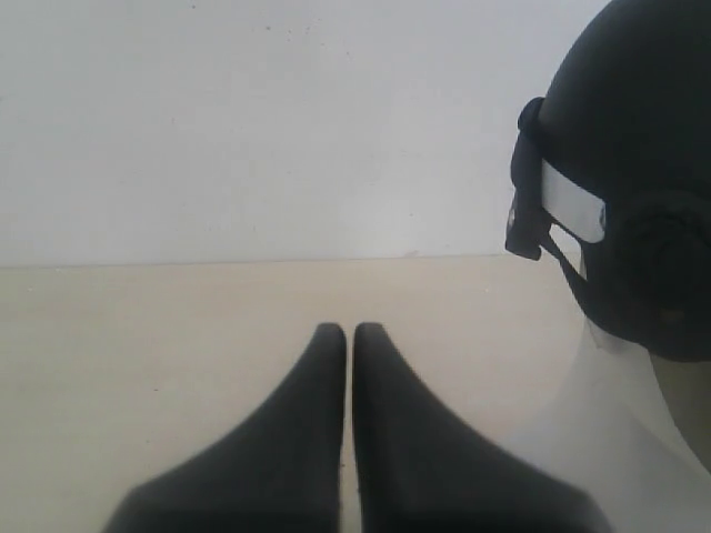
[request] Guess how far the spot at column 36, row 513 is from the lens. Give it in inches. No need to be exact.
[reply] Roughly 14 in.
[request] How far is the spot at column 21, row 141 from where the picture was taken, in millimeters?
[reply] About 550 mm from the camera.
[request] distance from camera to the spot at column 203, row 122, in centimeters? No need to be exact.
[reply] Depth: 60 cm.
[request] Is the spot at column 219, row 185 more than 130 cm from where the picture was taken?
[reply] no
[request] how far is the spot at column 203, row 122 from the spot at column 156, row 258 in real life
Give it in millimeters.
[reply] About 180 mm apart.
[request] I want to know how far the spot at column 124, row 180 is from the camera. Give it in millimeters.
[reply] Approximately 603 mm.
